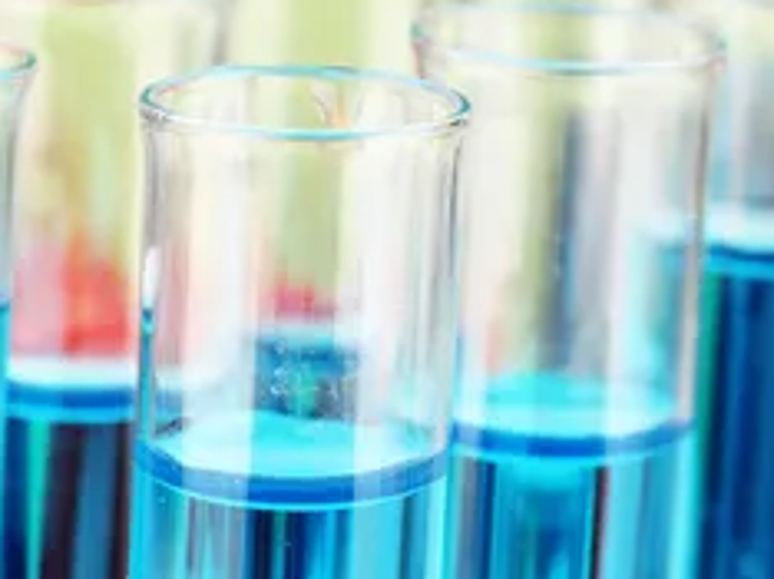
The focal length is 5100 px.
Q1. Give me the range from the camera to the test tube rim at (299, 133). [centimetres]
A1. About 26.6 centimetres from the camera.

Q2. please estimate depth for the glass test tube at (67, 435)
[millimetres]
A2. Close to 295 millimetres.

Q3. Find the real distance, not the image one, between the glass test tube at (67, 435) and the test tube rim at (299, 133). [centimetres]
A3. Close to 3.7 centimetres.

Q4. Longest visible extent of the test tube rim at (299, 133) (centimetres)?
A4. Maybe 1.7 centimetres.

